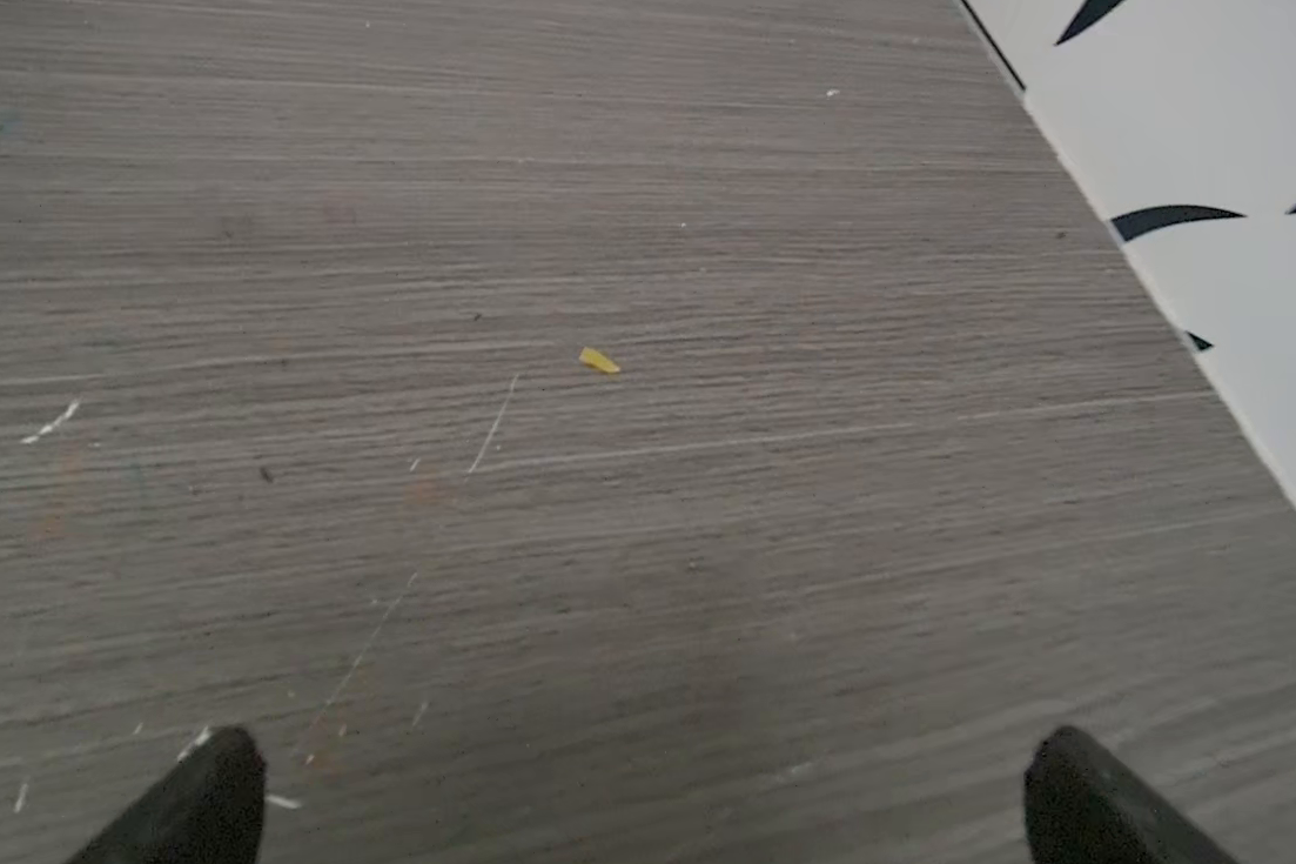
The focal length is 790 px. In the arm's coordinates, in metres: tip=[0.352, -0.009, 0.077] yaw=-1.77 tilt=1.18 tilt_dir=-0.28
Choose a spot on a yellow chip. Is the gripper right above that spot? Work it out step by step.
Yellow chip: pixel (599, 361)
Going straight down, the gripper lands at: (575, 859)
Error right in the picture ≈ 0.000 m
Error up in the picture ≈ 0.106 m
Picture right, in the arm's axes = (cos(yaw), sin(yaw)) = (cos(-1.77), sin(-1.77)) = (-0.198, -0.980)
Picture up, in the arm's axes = (-sin(yaw), cos(yaw)) = (0.980, -0.198)
Move = error right × picture right + error up × picture up = 0.000 × (-0.198, -0.980) + 0.106 × (0.980, -0.198) = (0.104, -0.021) m
Goal = tip + move = (0.352, -0.009) + (0.104, -0.021) = (0.456, -0.030) m
Distance to move = √(0.104² + (-0.021)²) = 0.106 m
Lined up (within 0.02 m)? 0.106 ≥ 0.02, so no
